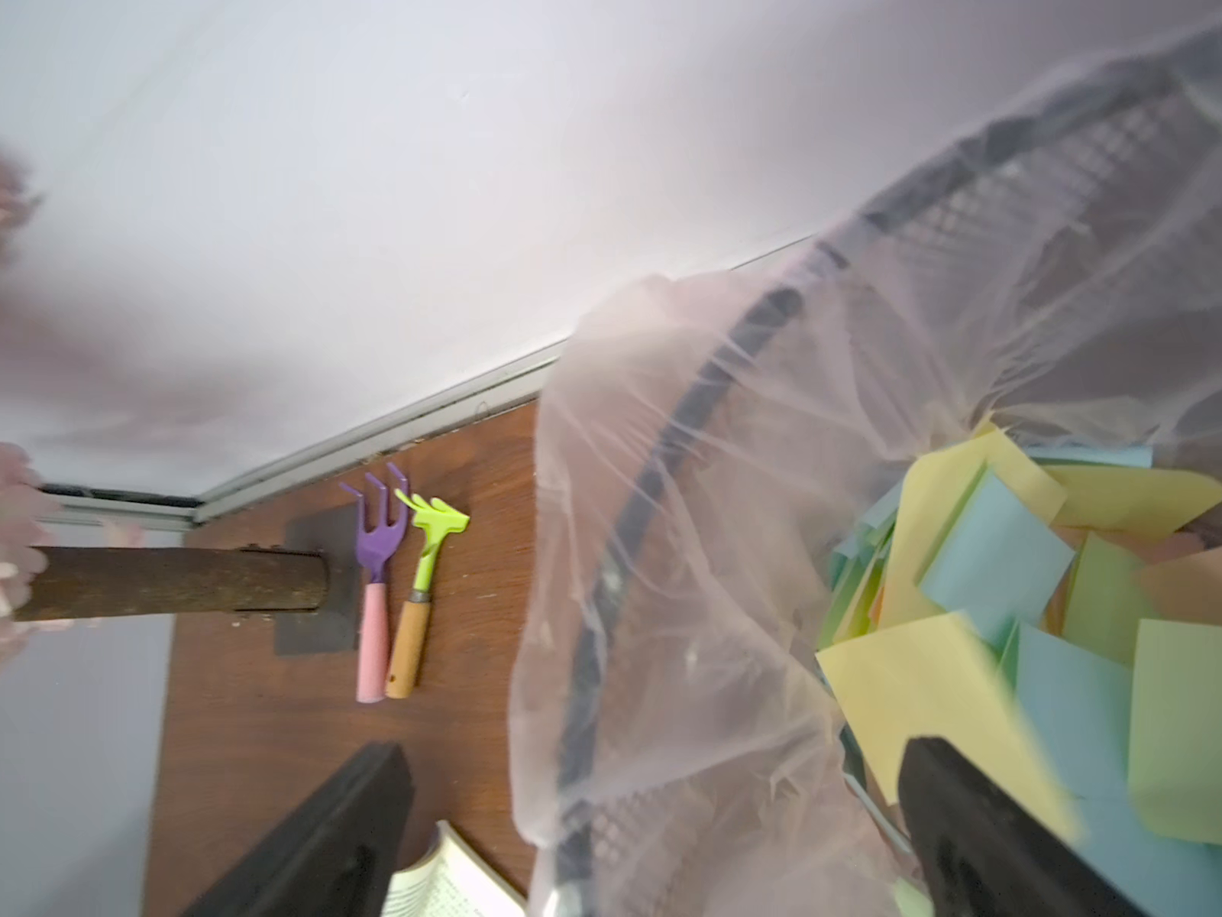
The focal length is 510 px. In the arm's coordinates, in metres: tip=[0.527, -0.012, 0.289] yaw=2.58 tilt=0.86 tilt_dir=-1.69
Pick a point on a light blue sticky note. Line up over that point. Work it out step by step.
Light blue sticky note: at (1071, 682)
Spot straight below the gripper: (817, 664)
Offset right in the picture ~ 0.105 m
Offset up in the picture ~ 0.004 m
Picture right, in the arm's axes = (cos(yaw), sin(yaw)) = (cos(2.58), sin(2.58)) = (-0.846, 0.533)
Picture up, in the arm's axes = (-sin(yaw), cos(yaw)) = (-0.533, -0.846)
Move = offset right * picture right + offset up * picture up = 0.105 * (-0.846, 0.533) + 0.004 * (-0.533, -0.846) = (-0.091, 0.053) m
Target = tip + move = (0.527, -0.012) + (-0.091, 0.053) = (0.436, 0.041) m
Length of the move = sqrt((-0.091)**2 + 0.053**2) = 0.105 m
Lined up already (within 0.02 m)? 0.105 >= 0.02, so no
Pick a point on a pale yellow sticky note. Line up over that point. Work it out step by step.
Pale yellow sticky note: at (944, 475)
Spot straight below the gripper: (817, 664)
Offset right in the picture ~ 0.068 m
Offset up in the picture ~ 0.069 m
Picture right, in the arm's axes = (cos(yaw), sin(yaw)) = (cos(2.58), sin(2.58)) = (-0.846, 0.533)
Picture up, in the arm's axes = (-sin(yaw), cos(yaw)) = (-0.533, -0.846)
Move = offset right * picture right + offset up * picture up = 0.068 * (-0.846, 0.533) + 0.069 * (-0.533, -0.846) = (-0.094, -0.022) m
Target = tip + move = (0.527, -0.012) + (-0.094, -0.022) = (0.433, -0.034) m
Length of the move = sqrt((-0.094)**2 + (-0.022)**2) = 0.097 m
Lined up already (within 0.02 m)? 0.097 >= 0.02, so no
